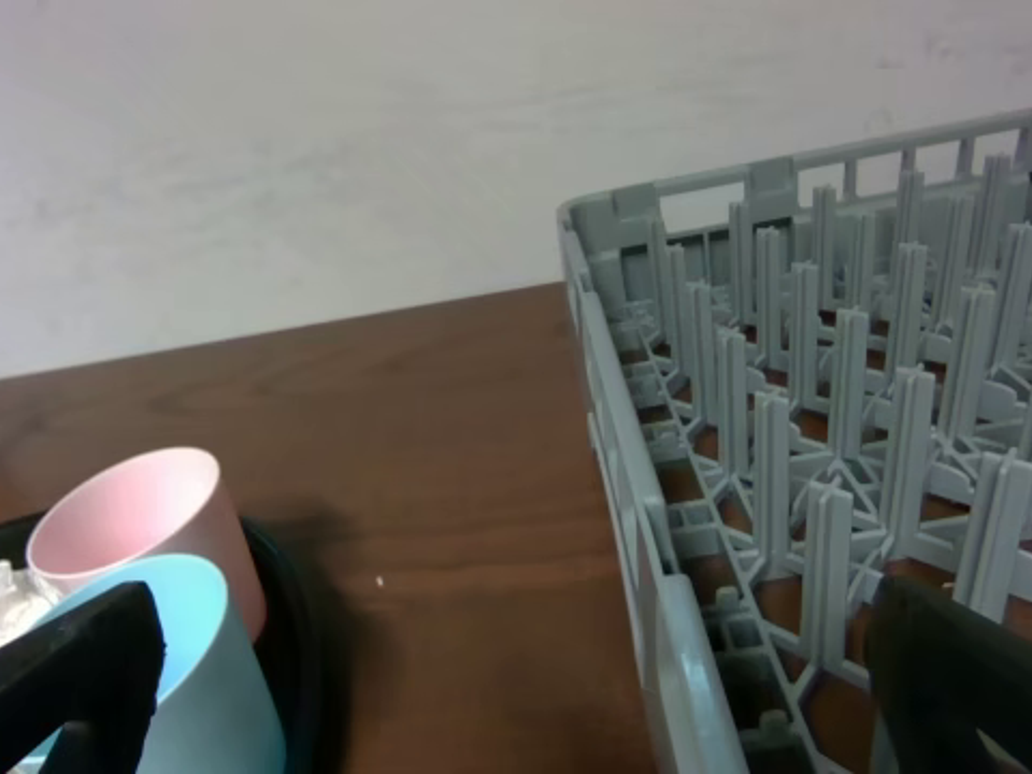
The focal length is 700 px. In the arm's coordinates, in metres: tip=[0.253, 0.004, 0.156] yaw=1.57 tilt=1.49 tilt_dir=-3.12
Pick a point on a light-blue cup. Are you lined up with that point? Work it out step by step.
Light-blue cup: at (213, 732)
Where the gripper would land if lowered straight down: below the image
Offset right in the image: about -0.114 m
Offset up in the image: about 0.065 m
Image right, in the arm's axes = (cos(yaw), sin(yaw)) = (cos(1.57), sin(1.57)) = (0.001, 1.000)
Image up, in the arm's axes = (-sin(yaw), cos(yaw)) = (-1.000, 0.001)
Move = offset right * image right + offset up * image up = -0.114 * (0.001, 1.000) + 0.065 * (-1.000, 0.001) = (-0.065, -0.114) m
Target = tip + move = (0.253, 0.004) + (-0.065, -0.114) = (0.188, -0.110) m
Distance to move = sqrt((-0.065)^2 + (-0.114)^2) = 0.131 m
Lined up (within 0.02 m)? 0.131 >= 0.02, so no
